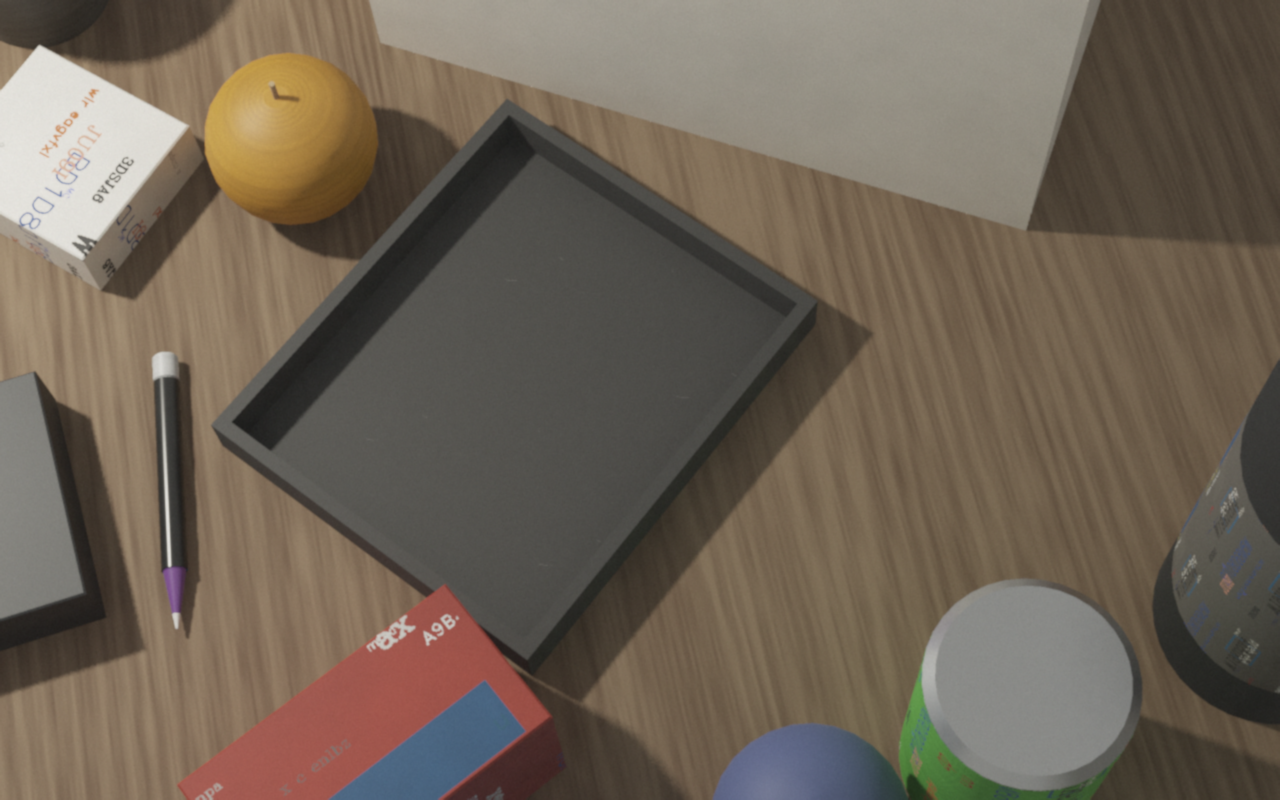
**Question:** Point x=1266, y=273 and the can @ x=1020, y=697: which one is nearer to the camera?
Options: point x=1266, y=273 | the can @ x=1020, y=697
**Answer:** the can @ x=1020, y=697

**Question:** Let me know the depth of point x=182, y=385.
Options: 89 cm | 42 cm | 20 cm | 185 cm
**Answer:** 89 cm

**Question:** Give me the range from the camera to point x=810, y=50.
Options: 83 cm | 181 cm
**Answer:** 83 cm

